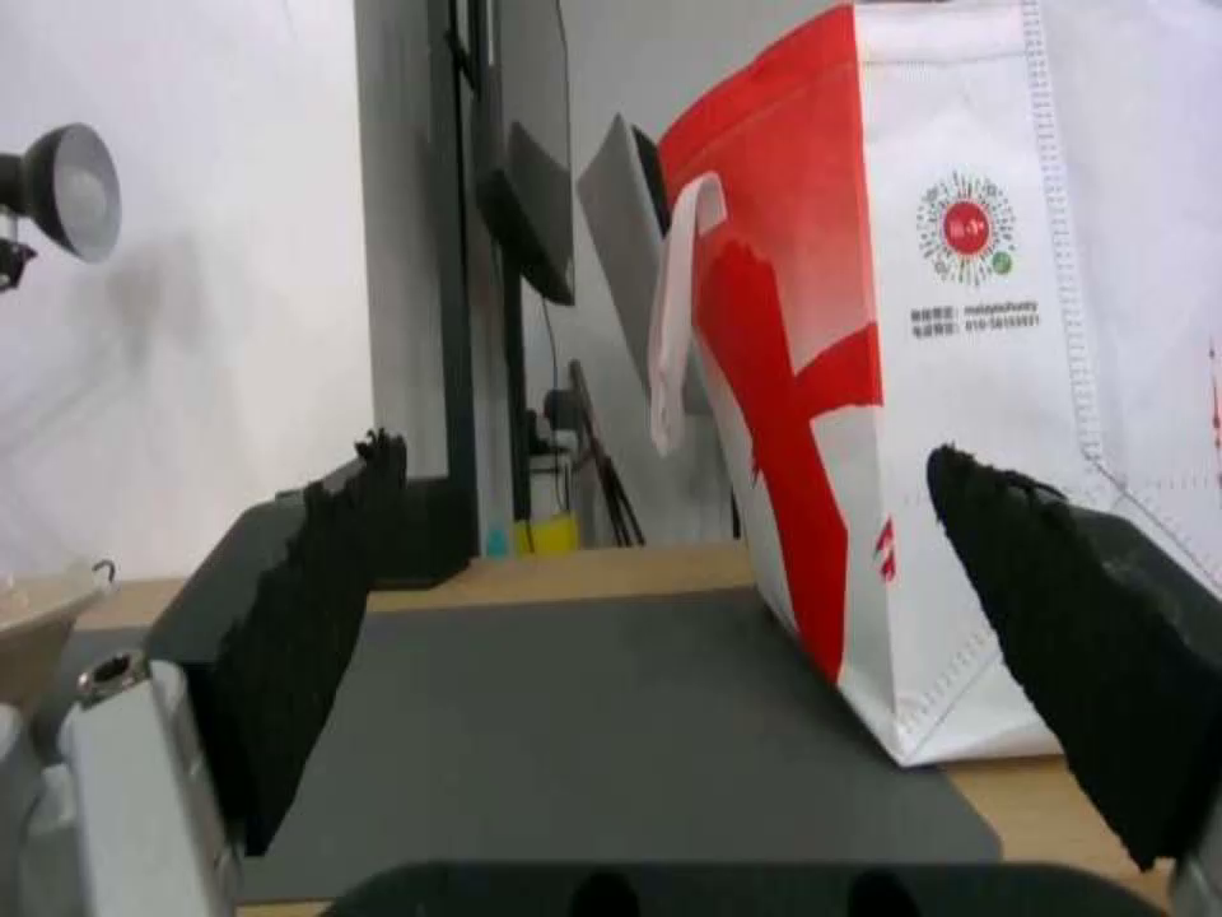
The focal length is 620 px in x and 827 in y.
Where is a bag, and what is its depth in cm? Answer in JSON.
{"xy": [872, 269], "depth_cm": 29.5}
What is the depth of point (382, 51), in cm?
96.4
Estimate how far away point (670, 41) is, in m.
2.917
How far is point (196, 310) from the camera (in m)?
0.893
